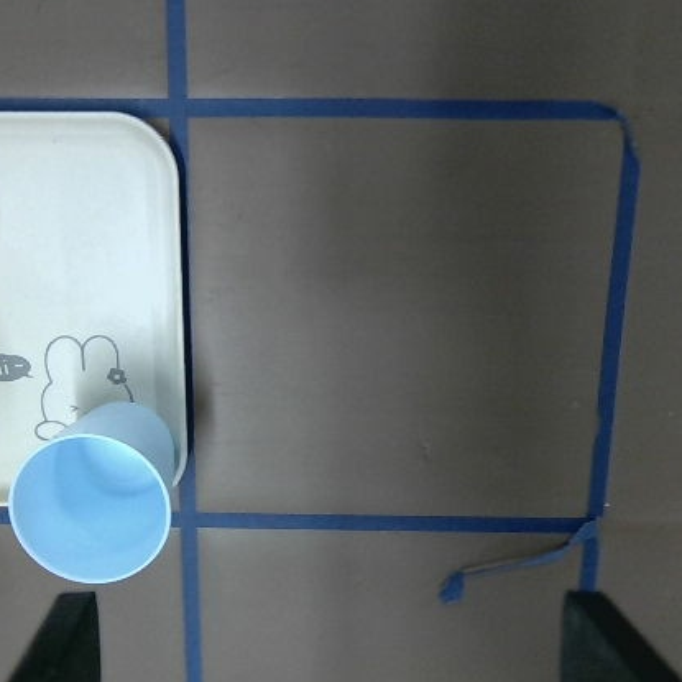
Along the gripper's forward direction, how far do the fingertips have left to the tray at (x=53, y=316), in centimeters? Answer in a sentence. The axial distance from the jaws to the tray is 26.9 cm.
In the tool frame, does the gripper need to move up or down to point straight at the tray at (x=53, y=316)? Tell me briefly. Go up.
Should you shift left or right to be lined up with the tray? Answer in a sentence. With the gripper as reference, the tray sits to the left.
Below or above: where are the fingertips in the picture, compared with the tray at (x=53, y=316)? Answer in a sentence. The fingertips appear below the tray at (x=53, y=316) in the picture.
